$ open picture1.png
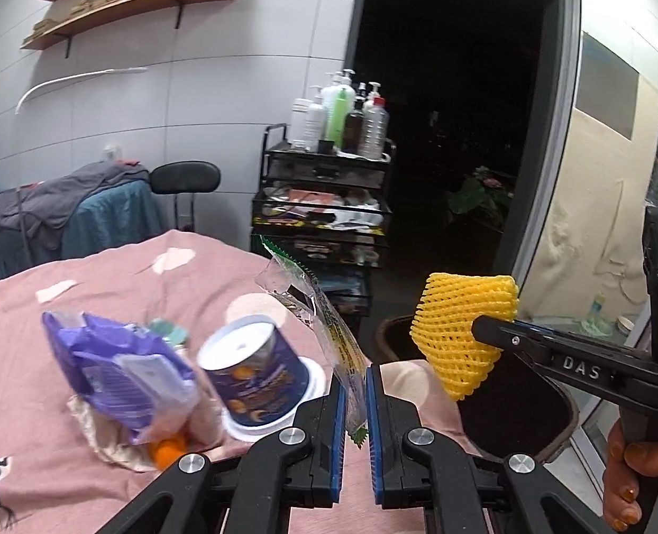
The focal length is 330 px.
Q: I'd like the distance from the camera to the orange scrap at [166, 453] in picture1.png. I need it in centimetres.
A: 17.6
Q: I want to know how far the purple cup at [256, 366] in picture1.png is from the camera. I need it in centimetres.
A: 20.0
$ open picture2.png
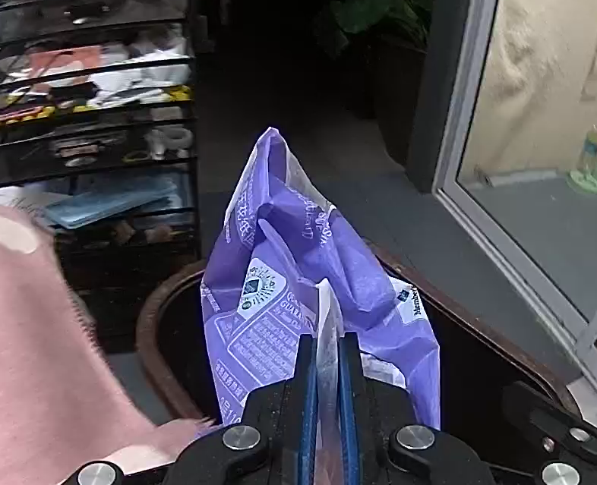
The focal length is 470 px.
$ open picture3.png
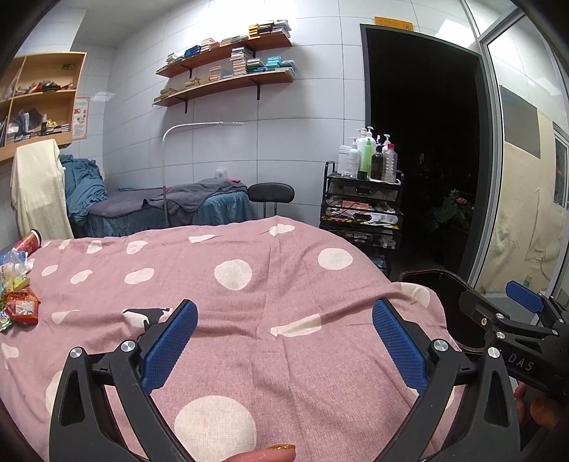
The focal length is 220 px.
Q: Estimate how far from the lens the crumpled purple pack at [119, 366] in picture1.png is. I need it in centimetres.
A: 16.0
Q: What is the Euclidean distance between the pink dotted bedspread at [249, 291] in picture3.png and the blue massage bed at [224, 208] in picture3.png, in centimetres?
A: 86.0
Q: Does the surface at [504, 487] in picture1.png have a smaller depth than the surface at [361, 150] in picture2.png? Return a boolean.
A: true
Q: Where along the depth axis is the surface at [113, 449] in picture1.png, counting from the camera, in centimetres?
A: 18.7
